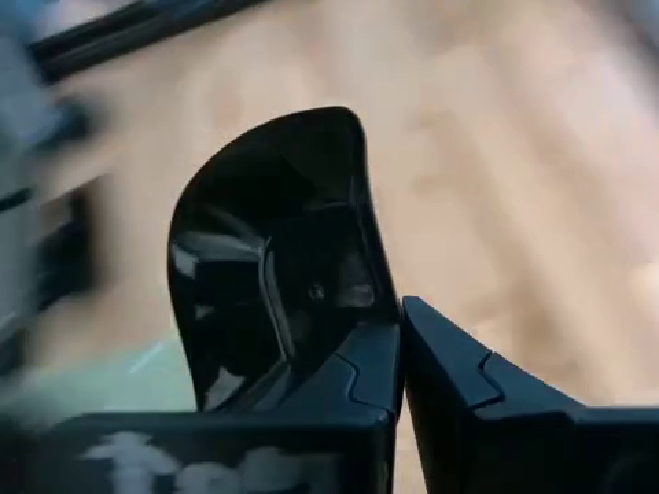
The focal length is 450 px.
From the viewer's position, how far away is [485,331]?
0.386 m

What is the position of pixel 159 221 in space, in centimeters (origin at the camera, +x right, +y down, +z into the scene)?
(-19.0, -2.9, 52.3)

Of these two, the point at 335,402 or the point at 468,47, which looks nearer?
the point at 335,402

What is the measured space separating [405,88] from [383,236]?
190 millimetres

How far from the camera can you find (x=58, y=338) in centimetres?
49.1

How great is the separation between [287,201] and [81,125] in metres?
0.590

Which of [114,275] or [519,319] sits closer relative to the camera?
[519,319]

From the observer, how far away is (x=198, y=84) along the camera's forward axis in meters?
0.602

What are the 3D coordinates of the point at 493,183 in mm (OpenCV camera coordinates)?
(166, -65, 440)

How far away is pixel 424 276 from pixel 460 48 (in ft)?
0.954

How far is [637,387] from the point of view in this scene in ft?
1.110

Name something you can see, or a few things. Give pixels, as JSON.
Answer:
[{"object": "small glossy black plate", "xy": [280, 261]}]

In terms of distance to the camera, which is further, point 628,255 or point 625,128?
point 625,128

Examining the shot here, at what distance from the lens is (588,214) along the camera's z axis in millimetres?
403

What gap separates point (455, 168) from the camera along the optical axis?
1.501 feet

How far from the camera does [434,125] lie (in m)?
0.485

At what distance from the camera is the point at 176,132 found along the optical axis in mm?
575

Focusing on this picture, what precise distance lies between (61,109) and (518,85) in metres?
0.582
